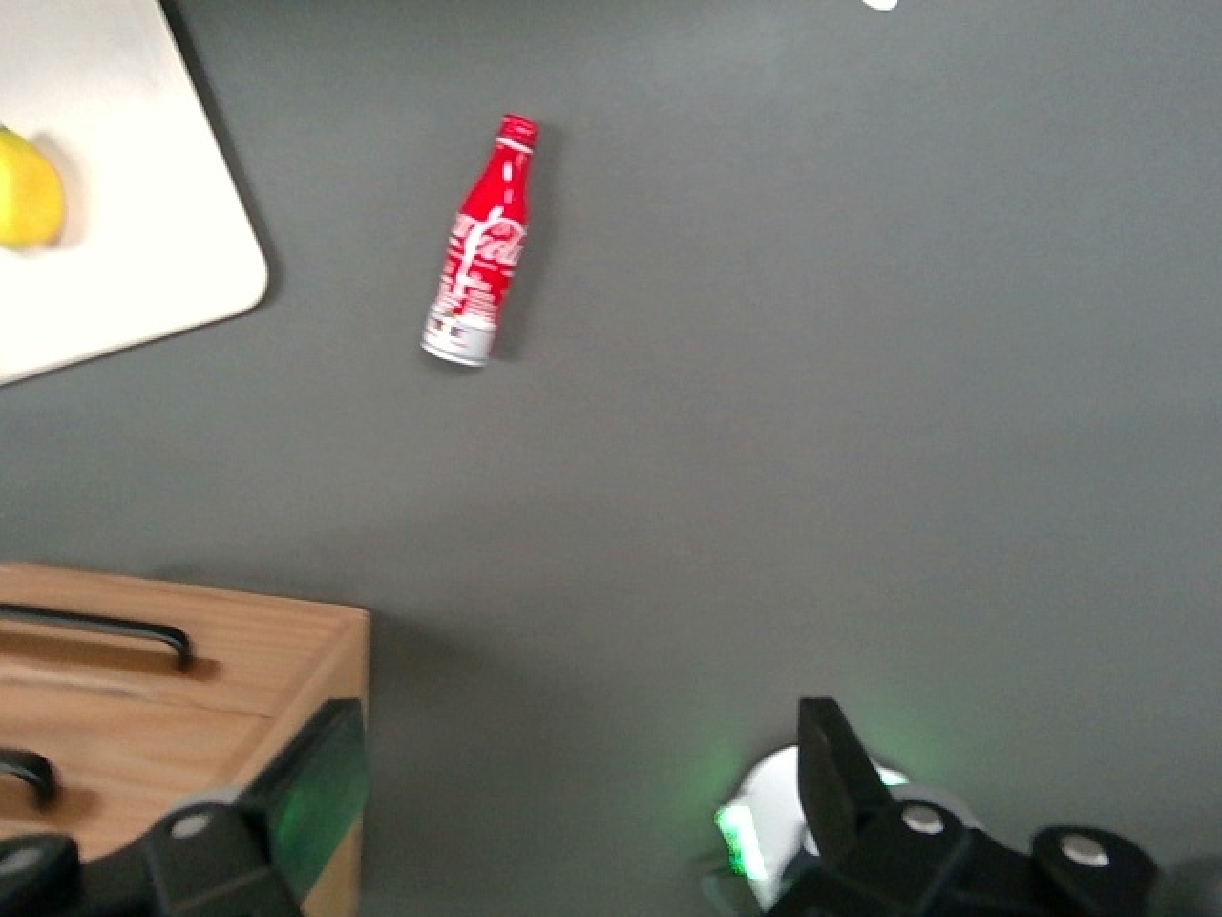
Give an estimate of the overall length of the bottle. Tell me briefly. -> It comes to about 0.186 m.
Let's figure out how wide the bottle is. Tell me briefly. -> Roughly 0.053 m.
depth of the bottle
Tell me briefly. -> The bottle sits about 0.541 m away.
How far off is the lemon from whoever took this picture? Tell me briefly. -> Somewhere near 0.543 m.
